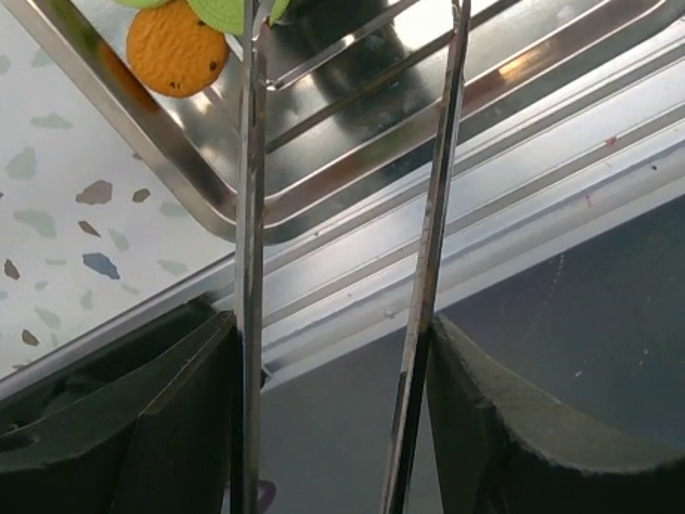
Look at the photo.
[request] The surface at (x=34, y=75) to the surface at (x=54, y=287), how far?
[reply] Somewhere around 12.0 centimetres.
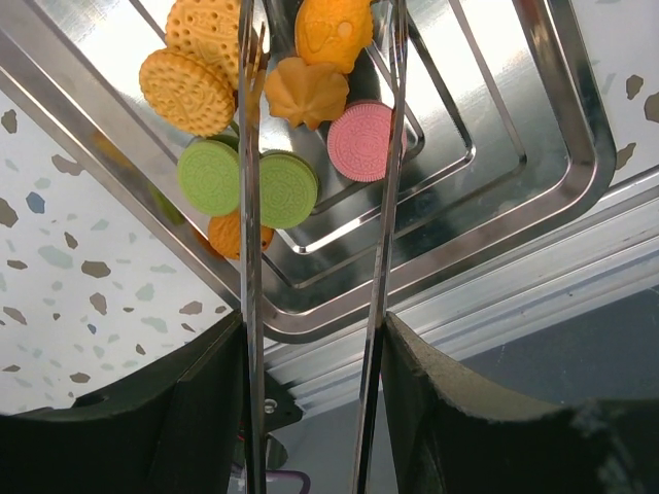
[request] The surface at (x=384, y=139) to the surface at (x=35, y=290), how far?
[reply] Somewhere around 28.5 centimetres.
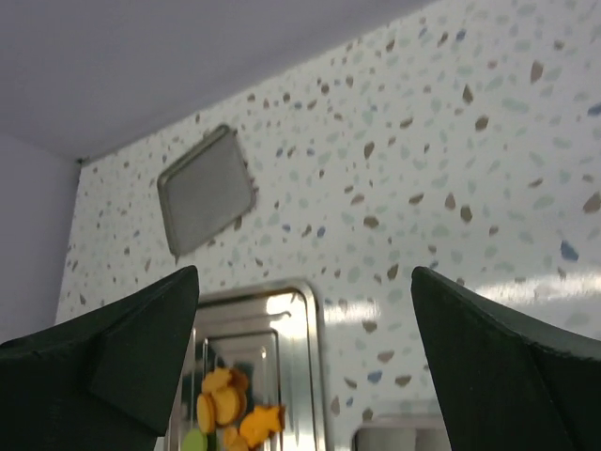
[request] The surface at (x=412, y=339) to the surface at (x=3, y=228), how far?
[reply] Somewhere around 84.2 centimetres.
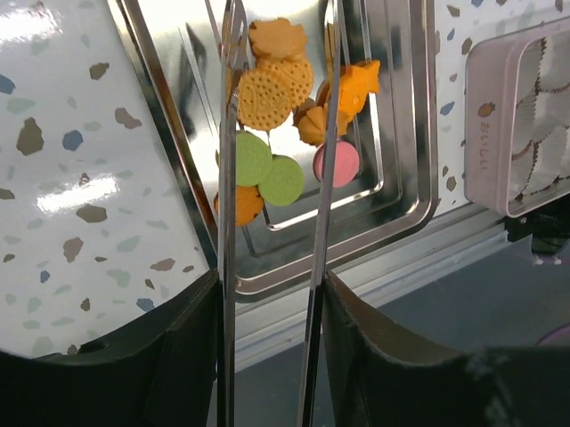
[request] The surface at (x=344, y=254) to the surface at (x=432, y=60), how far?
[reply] Somewhere around 21.0 centimetres.
